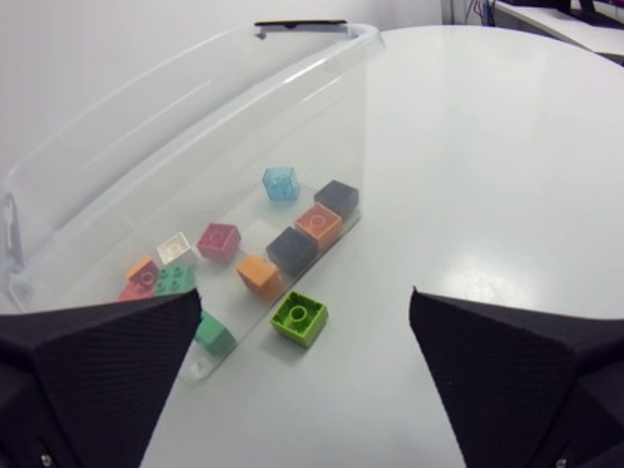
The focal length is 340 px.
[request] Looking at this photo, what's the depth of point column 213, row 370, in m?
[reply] Around 0.250 metres
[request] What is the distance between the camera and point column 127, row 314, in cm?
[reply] Around 6.3 centimetres
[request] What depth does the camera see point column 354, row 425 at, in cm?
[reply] Around 20.4 centimetres
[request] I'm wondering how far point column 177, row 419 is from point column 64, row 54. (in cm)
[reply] Around 49.0 centimetres
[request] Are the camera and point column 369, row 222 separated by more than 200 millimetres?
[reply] Yes
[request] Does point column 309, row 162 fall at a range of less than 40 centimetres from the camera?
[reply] Yes
